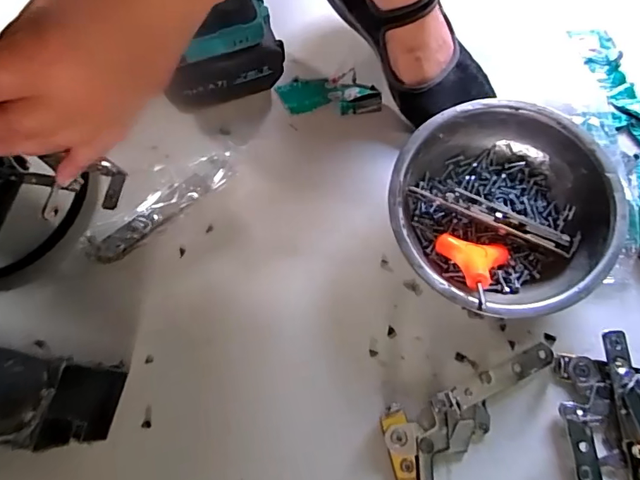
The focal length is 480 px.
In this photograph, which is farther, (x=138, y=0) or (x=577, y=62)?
(x=577, y=62)

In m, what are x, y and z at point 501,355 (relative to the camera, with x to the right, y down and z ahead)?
(0.152, 0.095, 0.402)

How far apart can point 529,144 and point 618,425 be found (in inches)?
9.34

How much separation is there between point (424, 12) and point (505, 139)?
13.6 cm

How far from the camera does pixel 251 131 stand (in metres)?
0.487

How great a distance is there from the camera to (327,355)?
1.353 feet

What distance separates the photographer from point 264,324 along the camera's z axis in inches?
16.64

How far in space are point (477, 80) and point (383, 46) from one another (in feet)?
0.324

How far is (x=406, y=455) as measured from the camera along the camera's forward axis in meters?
0.376

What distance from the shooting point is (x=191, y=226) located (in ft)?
1.483

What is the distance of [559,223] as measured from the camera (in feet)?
1.362

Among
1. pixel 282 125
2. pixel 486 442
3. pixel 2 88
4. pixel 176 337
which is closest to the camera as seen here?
pixel 2 88

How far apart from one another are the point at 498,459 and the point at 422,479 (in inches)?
2.41

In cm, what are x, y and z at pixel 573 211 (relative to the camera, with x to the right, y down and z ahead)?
(21.7, -2.5, 40.4)

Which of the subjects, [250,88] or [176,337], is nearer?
[176,337]

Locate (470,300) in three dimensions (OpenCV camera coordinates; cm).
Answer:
(11.4, 4.4, 36.3)

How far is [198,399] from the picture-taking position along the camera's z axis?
410 millimetres

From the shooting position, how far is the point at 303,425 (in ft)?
1.299

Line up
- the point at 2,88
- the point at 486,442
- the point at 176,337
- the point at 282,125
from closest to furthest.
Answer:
the point at 2,88 → the point at 486,442 → the point at 176,337 → the point at 282,125

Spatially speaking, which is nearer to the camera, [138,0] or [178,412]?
[138,0]

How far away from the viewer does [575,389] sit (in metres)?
0.388

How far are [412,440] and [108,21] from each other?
0.345m
